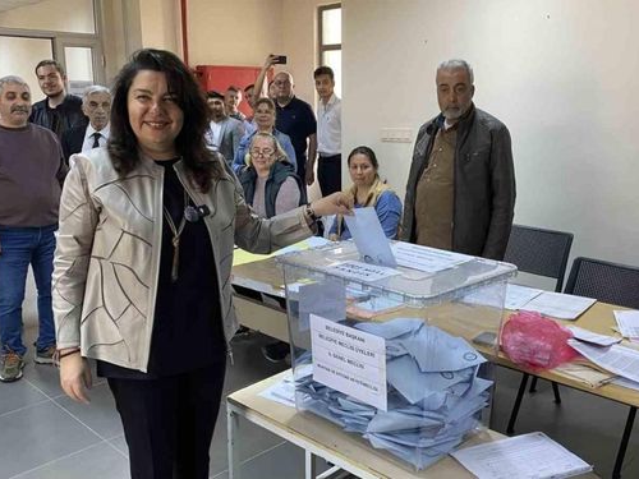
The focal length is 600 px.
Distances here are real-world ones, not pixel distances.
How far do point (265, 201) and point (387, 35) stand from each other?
154 centimetres

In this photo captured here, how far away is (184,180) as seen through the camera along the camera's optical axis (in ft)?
4.45

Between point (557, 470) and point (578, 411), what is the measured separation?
1690 millimetres

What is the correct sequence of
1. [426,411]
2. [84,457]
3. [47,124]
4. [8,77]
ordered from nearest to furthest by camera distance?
[426,411], [84,457], [8,77], [47,124]

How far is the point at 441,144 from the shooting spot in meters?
2.62

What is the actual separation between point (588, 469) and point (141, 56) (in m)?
1.28

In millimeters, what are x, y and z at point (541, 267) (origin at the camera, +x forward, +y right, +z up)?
(2869, 1078, -137)

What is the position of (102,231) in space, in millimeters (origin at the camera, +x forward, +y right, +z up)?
(1288, -462, 16)

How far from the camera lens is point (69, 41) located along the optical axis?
657 cm

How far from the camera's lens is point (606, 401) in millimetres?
2772

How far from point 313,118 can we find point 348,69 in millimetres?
977

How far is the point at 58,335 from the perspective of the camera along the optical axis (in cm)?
131

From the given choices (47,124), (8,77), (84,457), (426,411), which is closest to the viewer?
(426,411)

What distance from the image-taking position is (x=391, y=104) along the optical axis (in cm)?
403

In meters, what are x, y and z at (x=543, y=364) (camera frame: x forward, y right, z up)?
(1.60, 0.61, -0.34)

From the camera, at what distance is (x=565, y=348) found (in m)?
1.67

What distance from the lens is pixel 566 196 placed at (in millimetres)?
3312

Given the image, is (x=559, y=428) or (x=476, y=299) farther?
(x=559, y=428)

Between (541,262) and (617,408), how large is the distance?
748 millimetres

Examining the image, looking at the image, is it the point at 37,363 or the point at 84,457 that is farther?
the point at 37,363

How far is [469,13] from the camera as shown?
3537 millimetres

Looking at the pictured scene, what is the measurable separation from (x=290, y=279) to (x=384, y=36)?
3.01 m

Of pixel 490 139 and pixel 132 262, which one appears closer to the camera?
pixel 132 262
